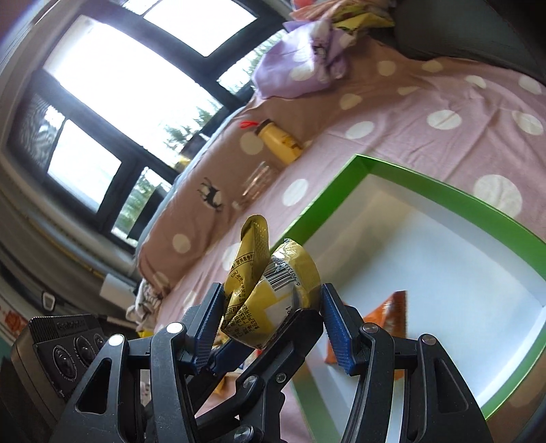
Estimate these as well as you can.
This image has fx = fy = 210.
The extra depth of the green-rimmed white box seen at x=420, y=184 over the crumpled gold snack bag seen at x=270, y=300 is 7 centimeters.
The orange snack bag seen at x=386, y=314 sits 14 centimeters from the camera.
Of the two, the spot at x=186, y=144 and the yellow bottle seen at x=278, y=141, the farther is the spot at x=186, y=144.
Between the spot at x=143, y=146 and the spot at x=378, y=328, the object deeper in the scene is the spot at x=143, y=146.
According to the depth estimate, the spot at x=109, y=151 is 93 centimeters from the camera.
